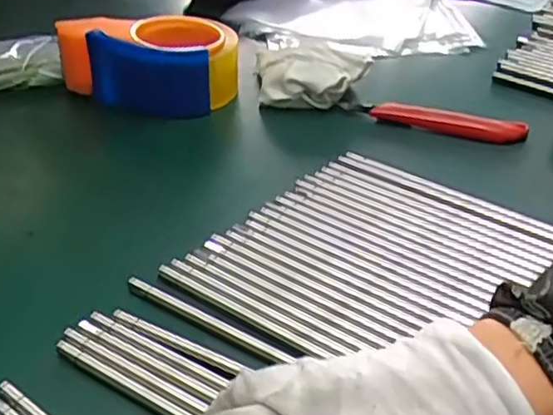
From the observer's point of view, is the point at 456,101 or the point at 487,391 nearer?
the point at 487,391

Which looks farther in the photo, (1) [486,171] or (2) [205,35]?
(2) [205,35]

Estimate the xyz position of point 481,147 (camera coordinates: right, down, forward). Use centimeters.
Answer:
(16.1, -4.7, 51.1)

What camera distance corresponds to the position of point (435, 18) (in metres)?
0.69

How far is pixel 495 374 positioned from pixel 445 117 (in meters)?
0.31

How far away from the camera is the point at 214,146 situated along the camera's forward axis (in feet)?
1.68

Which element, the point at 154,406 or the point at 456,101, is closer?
the point at 154,406

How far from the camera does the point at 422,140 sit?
517 millimetres

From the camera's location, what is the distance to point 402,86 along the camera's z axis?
2.037 ft

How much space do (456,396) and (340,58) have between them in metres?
0.36

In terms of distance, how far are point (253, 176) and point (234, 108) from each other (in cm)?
10.9

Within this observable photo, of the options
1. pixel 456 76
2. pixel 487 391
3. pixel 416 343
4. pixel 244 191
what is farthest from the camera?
pixel 456 76

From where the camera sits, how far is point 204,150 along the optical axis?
1.685 ft

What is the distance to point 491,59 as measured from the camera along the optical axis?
1.965 feet

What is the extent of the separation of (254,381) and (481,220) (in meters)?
0.22

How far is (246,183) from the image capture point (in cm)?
46.5

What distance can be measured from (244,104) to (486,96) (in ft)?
0.72

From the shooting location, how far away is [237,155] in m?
0.49

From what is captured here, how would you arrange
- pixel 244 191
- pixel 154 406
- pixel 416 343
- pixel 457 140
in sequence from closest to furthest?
pixel 416 343 → pixel 154 406 → pixel 244 191 → pixel 457 140

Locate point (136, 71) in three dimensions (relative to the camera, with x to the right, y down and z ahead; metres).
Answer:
(-0.113, -0.110, 0.531)

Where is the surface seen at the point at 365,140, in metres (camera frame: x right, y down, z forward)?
(0.071, -0.054, 0.523)

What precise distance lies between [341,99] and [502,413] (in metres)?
0.34

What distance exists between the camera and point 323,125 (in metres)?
0.54
